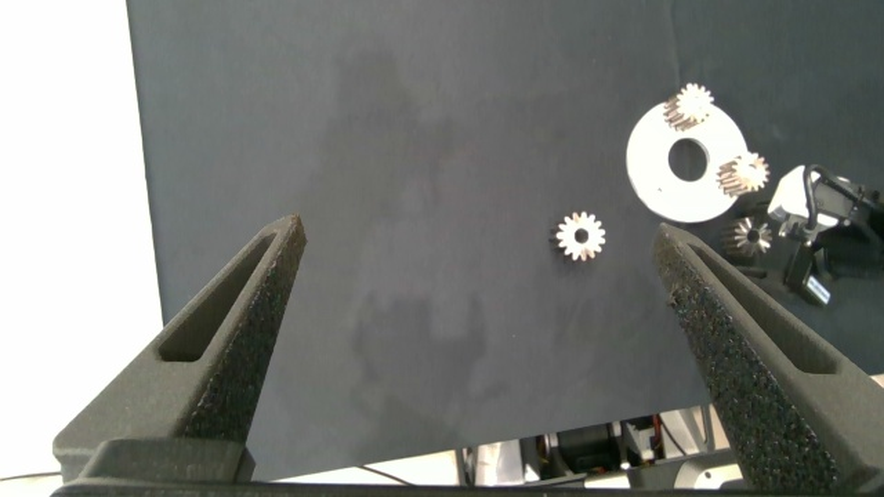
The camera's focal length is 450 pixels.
Prompt: Is the breadth of the smaller gear at column 582, row 234 smaller than 2 cm?
A. Yes
B. No
Response: B

Prompt: Guess how far the smaller gear at column 582, row 234 is from the lens.
A. 88.6 cm
B. 13.0 cm
C. 46.7 cm
D. 24.7 cm
Response: C

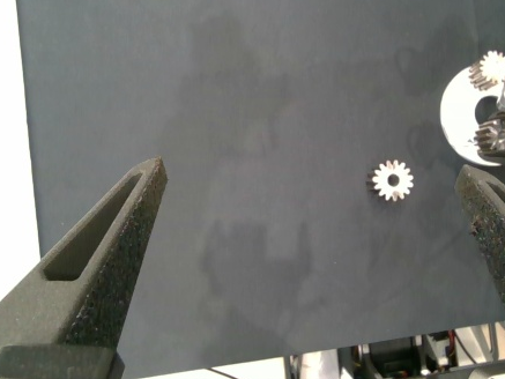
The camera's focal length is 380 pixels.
Prompt: Guess how far the smaller gear at column 392, row 179 is from the lens.
A. 46.9 cm
B. 93.5 cm
Response: A

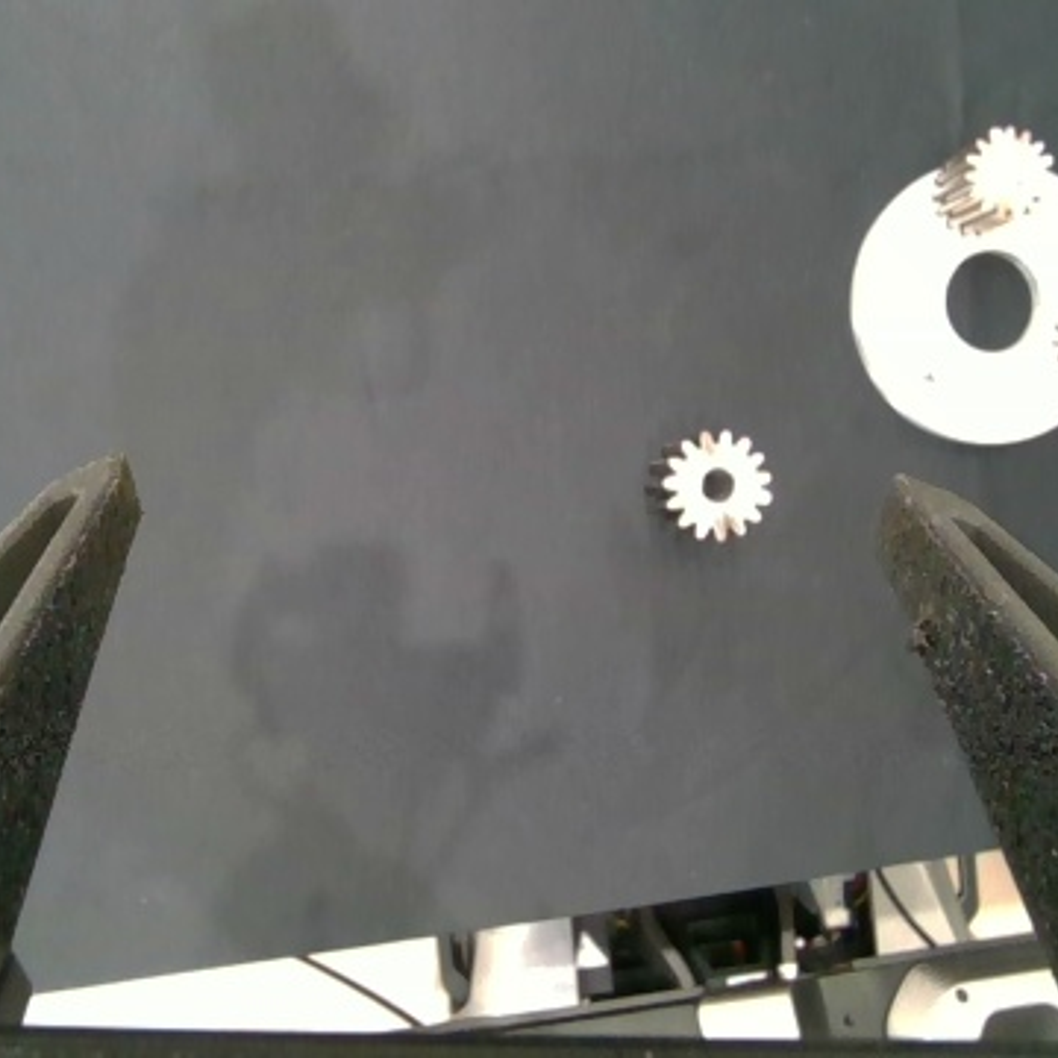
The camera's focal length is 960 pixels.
Prompt: Guess how far the smaller gear at column 712, row 480 is from the lens.
A. 22.3 cm
B. 88.9 cm
C. 44.5 cm
Response: C

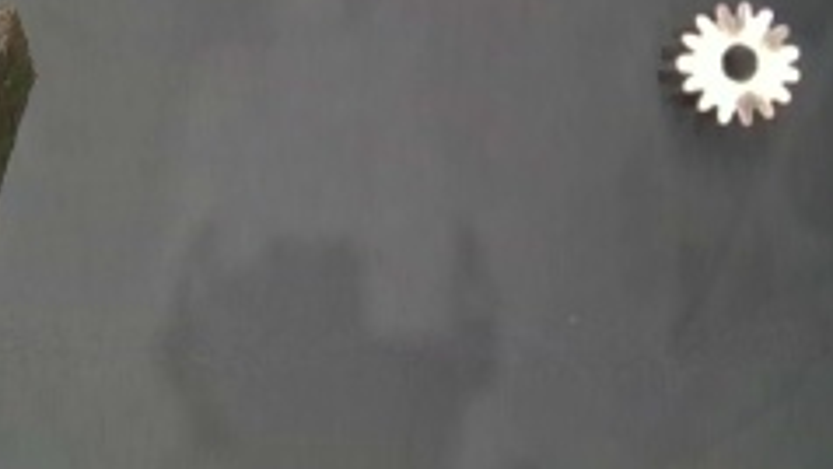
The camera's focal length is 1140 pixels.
Prompt: Guess how far the small gear at column 740, row 57 is from the lens.
A. 46.9 cm
B. 158.5 cm
C. 86.3 cm
Response: A

